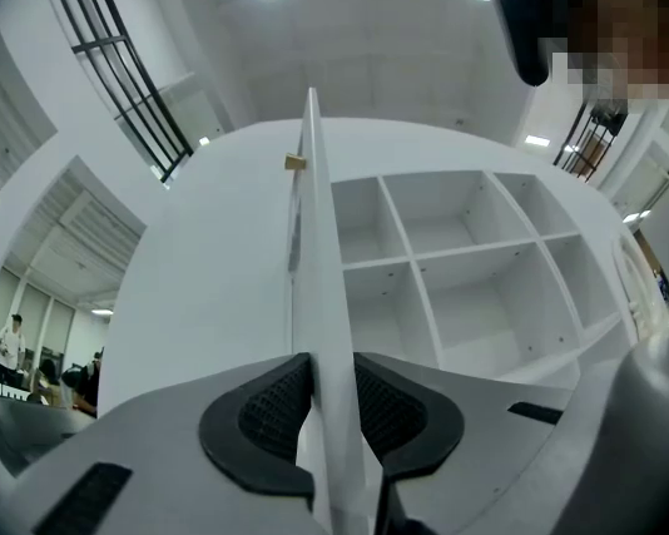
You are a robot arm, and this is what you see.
> How far does the camera sit from pixel (182, 370)?
Options: 167 centimeters | 54 centimeters | 294 centimeters | 95 centimeters
54 centimeters
> So how much further back is pixel (246, 94) than pixel (246, 227), then?
Options: 97 centimeters | 143 centimeters
143 centimeters
> Is it pixel (421, 107) or pixel (447, 193) that's farther from the camera?
Options: pixel (421, 107) | pixel (447, 193)
pixel (421, 107)
> Let me know the depth of pixel (214, 273).
Options: 388 centimeters | 223 centimeters | 128 centimeters | 74 centimeters
74 centimeters
> I need the actual distance from pixel (246, 94) to pixel (373, 328), not the on-screen one.
Options: 385 centimeters | 893 centimeters | 586 centimeters
385 centimeters
> Tell me the distance from the camera to pixel (373, 328).
Options: 17 centimeters | 56 centimeters | 31 centimeters
56 centimeters
> Distance from pixel (182, 370) to pixel (421, 107)?
Options: 504 centimeters | 273 centimeters
504 centimeters
